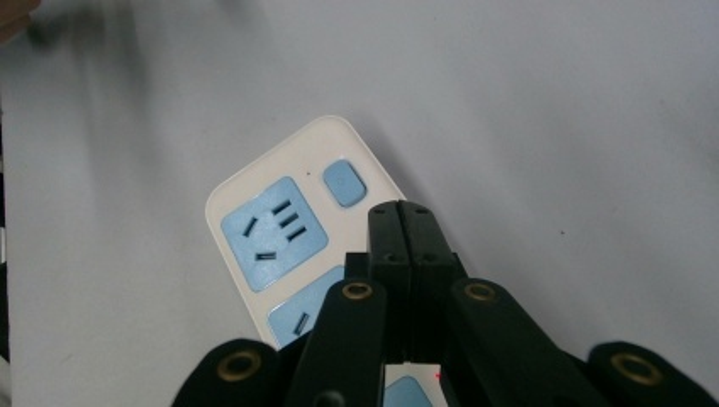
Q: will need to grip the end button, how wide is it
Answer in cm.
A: Approximately 1.2 centimeters
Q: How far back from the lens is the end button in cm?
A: Approximately 13.8 centimeters
